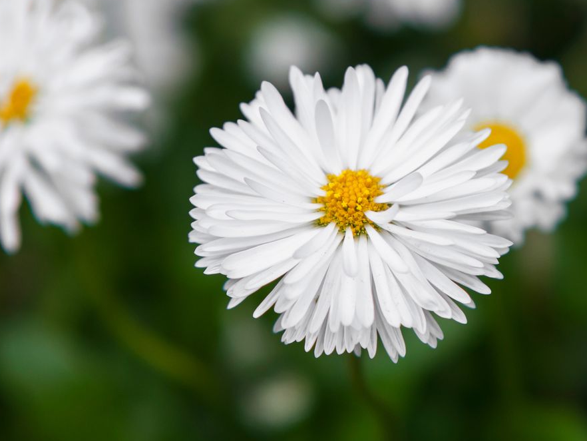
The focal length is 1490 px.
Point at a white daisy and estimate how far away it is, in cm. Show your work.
Pixel: (351, 210)
Edge pixels: (195, 192), (507, 243)
Size in pixels = √((507 − 195)² + (243 − 192)²) = 316 px
Physical size ≈ 3.5 cm
Depth = focal length × physical size / size in pixels = 1490 × 3.5 / 316 = 16.5 cm
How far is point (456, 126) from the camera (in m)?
0.165
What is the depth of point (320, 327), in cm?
16.1
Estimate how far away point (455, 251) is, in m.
0.161
